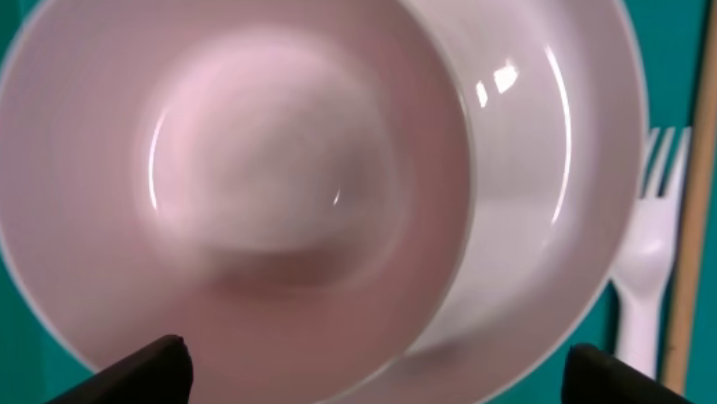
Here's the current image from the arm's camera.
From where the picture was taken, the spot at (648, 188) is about 0.143 meters away.
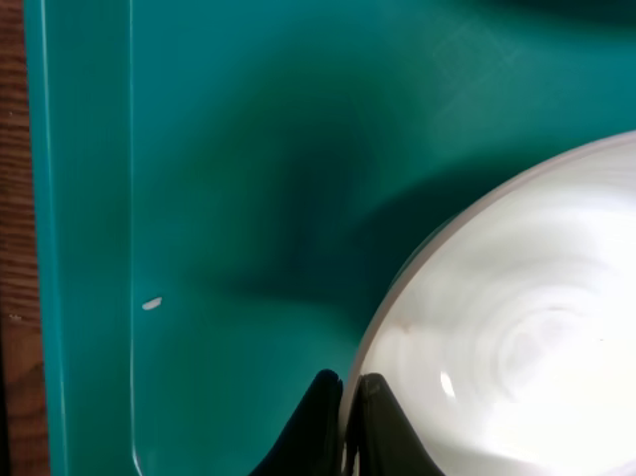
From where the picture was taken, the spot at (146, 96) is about 0.111 meters away.
